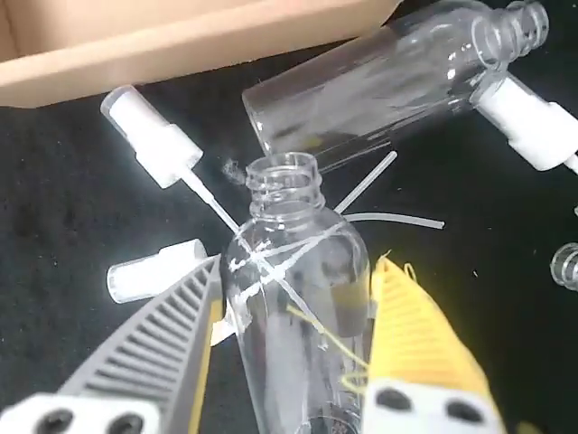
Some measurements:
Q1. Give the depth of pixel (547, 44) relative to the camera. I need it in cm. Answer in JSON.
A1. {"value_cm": 20.4}

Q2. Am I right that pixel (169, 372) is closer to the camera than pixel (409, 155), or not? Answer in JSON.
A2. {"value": true}

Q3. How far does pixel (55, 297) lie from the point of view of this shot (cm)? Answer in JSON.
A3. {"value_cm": 23.8}

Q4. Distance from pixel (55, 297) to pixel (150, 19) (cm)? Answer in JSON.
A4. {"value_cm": 16.5}

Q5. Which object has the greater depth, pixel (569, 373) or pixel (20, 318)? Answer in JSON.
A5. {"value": "pixel (20, 318)"}

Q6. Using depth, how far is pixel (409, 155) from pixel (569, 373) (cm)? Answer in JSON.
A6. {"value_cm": 13.7}

